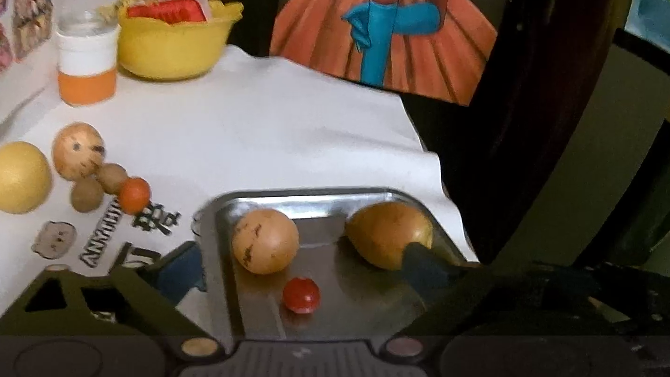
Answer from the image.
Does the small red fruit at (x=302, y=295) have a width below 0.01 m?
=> Nope
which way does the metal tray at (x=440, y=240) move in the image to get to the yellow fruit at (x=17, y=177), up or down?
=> Up
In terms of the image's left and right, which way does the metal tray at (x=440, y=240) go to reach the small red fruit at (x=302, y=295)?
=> Left
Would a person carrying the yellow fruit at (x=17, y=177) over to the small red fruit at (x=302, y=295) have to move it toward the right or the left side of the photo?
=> Right
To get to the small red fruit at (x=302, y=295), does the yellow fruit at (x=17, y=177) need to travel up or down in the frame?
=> Down
